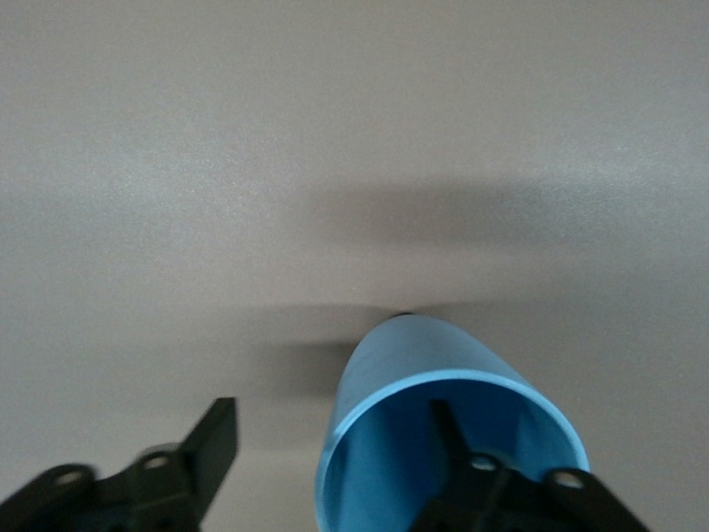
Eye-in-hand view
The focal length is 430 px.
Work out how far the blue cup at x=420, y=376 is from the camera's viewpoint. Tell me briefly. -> Around 110 mm.
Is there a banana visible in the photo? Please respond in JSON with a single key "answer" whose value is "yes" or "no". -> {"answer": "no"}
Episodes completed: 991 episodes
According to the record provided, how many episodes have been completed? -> 991 episodes
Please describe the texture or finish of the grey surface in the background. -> The grey surface has a fine, speckled texture with a slight sheen.
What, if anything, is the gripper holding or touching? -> A blue cup
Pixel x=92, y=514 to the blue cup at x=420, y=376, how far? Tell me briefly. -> Estimated: 85 mm.
